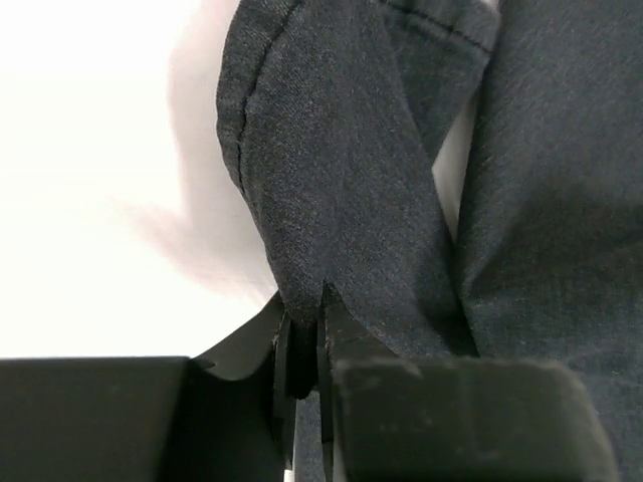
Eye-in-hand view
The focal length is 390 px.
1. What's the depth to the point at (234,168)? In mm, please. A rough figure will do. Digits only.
126
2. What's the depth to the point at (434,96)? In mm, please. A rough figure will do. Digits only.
163
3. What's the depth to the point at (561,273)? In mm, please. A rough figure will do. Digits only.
189
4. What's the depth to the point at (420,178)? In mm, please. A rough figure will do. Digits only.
168
